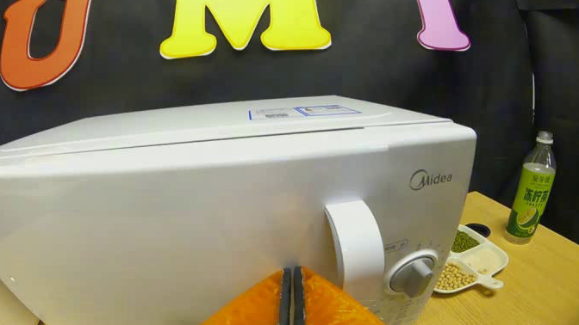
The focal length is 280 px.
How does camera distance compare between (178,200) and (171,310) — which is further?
(171,310)

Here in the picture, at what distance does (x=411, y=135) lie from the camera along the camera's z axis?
5.04 inches

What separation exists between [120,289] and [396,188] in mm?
172

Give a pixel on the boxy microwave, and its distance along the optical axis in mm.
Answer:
(232, 134), 136 mm

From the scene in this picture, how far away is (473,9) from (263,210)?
78.5 centimetres

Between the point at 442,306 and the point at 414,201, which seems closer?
the point at 414,201

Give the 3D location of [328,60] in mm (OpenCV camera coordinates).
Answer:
(77, -230, 508)

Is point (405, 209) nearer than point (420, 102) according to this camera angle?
Yes

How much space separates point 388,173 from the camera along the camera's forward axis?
12.9 cm

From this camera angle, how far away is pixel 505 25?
503mm

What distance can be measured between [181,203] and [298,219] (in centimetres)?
5.5

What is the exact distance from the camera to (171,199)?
0.114 meters

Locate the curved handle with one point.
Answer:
(357, 247)

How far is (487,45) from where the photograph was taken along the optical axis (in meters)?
0.522

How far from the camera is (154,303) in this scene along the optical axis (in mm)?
133

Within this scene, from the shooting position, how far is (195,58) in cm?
45.7

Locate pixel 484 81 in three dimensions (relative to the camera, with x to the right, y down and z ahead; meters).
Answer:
(0.492, -0.229, 0.540)

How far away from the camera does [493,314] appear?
8.01 inches

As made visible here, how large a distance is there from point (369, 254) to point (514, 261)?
35.4 cm
